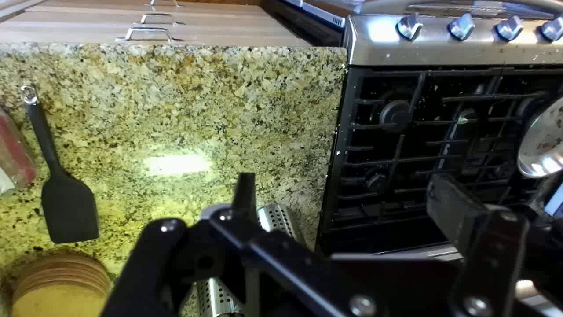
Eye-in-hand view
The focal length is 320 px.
Tell me by how much the spot at <491, 81> is farther from the camera than the spot at <370, 280>. I need it in centimeters. Answer: 68 centimetres
Hey, which is nearer the camera, the spot at <180, 69> or the spot at <56, 262>? Answer: The spot at <180, 69>
does the spot at <154, 81> sit further than 40 centimetres away from the lens
Reply YES or NO. Answer: YES
